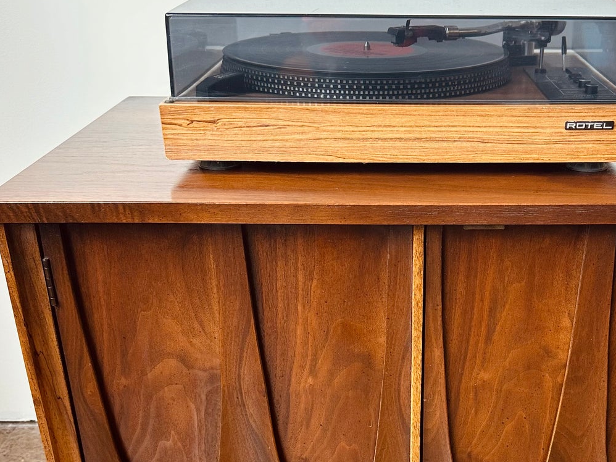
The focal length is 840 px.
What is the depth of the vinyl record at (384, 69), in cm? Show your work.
Endpoints: (222, 64), (510, 64)
Real size ≈ 36.1 cm
Size in the image = 510 - 222 = 288 px
Distance from the camera = focal length × real size / size in the image = 840 × 36.1 / 288 = 105.3 cm
